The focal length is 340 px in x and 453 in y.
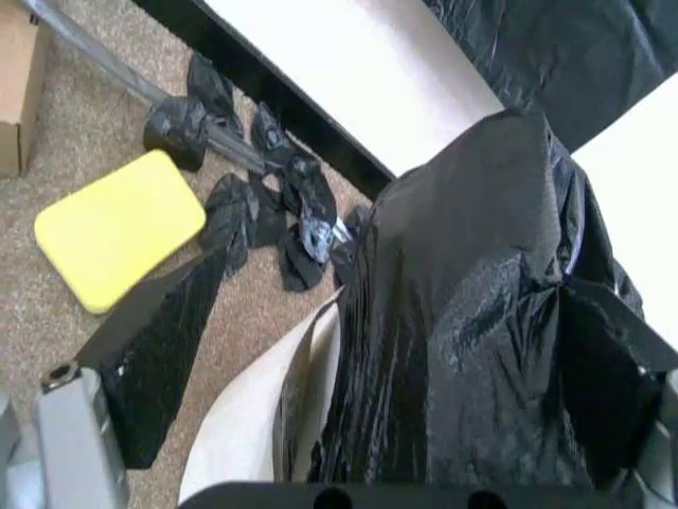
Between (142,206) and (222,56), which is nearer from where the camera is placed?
(142,206)

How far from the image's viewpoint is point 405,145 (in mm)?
475

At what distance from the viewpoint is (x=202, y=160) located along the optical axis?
36.2cm

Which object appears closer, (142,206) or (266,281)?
(142,206)

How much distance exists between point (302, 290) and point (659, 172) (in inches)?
19.00

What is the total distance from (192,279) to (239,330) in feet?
0.892

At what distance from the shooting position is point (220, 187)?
1.241 ft

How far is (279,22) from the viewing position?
14.62 inches

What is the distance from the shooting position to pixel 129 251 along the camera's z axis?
279mm

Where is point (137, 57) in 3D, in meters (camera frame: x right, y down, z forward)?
(-0.209, -0.154, 0.357)

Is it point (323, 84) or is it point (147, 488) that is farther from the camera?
point (323, 84)

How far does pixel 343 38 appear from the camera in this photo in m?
0.381

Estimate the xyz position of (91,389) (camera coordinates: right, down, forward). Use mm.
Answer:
(-48, 19, 67)

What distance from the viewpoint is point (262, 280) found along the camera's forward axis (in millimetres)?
397

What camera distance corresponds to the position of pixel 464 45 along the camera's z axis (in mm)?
346

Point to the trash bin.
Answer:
[250, 425]

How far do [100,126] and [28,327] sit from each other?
144 mm

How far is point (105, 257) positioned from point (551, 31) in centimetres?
42.1
